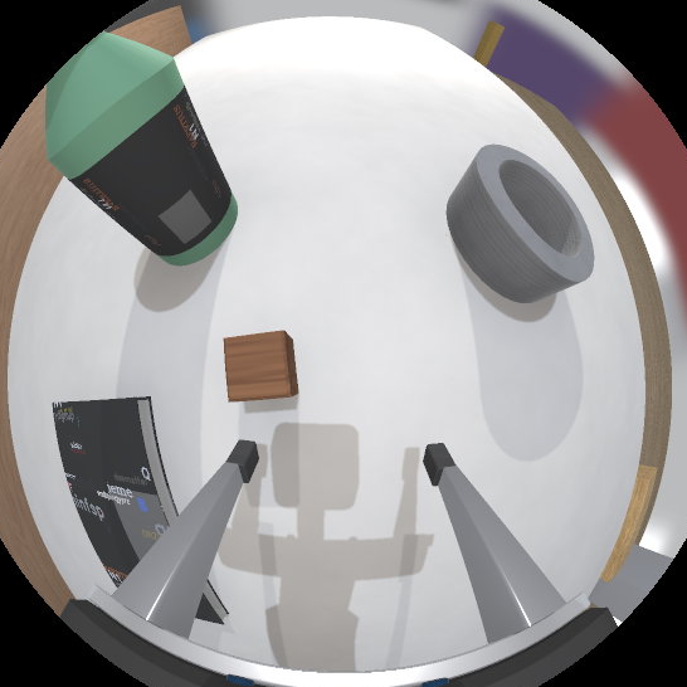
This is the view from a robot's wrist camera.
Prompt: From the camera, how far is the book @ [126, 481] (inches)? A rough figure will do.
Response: 4 in

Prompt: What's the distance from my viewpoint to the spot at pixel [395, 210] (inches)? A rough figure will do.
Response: 6 in

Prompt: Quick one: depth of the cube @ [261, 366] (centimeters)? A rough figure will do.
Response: 10 cm

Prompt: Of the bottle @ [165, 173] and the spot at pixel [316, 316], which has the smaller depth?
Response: the bottle @ [165, 173]

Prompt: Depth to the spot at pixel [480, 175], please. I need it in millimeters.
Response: 97 mm

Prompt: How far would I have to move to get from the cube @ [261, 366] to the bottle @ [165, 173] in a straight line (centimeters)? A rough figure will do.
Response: 10 cm

